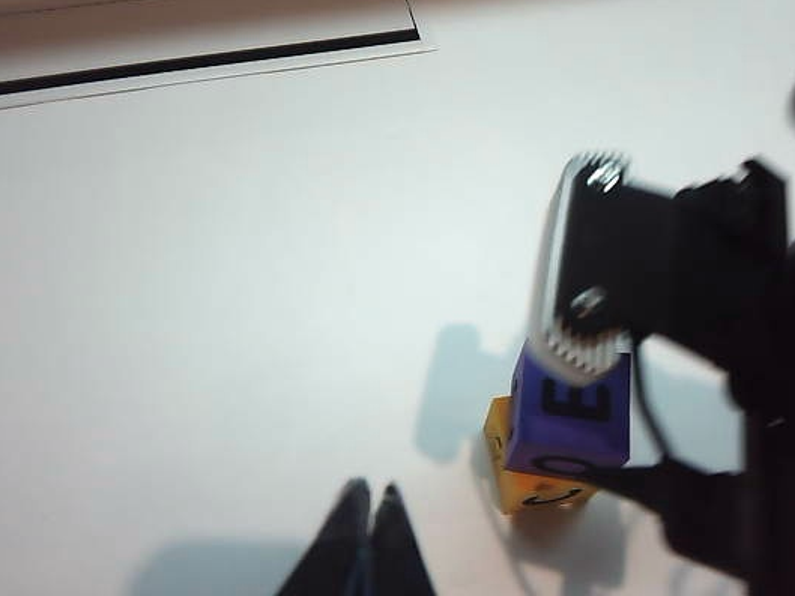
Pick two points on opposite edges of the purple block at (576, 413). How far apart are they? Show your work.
True size: about 5.3 cm
Edges: (513, 407), (628, 419)
Size in pixels = sqrt((628 - 513)^2 + (419 - 407)^2) = 116 px
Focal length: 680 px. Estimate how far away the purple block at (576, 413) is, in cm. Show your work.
Distance from the camera = focal length * true size / size in pixels = 680 * 5.3 / 116 = 31.1 cm
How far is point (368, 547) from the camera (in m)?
0.09
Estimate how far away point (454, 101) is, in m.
0.56
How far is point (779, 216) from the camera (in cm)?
25.6
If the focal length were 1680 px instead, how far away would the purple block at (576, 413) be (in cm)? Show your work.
Distance from the camera = focal length * true size / size in pixels = 1680 * 5.3 / 116 = 76.8 cm
